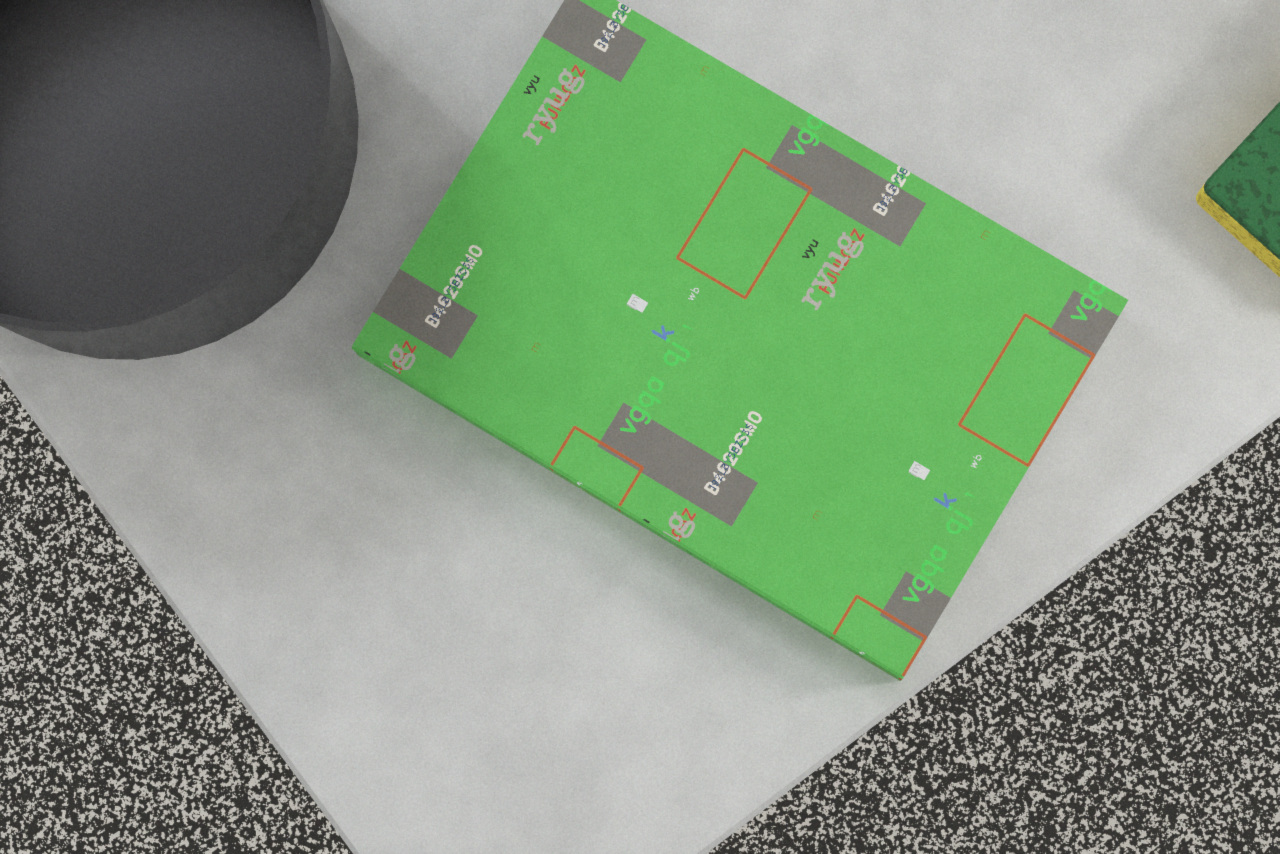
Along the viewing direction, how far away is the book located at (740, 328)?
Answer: approximately 45.7 inches
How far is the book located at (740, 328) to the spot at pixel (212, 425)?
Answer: approximately 7.5 inches
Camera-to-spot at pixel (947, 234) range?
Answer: approximately 45.7 inches
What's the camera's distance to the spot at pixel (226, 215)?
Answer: approximately 46.9 inches
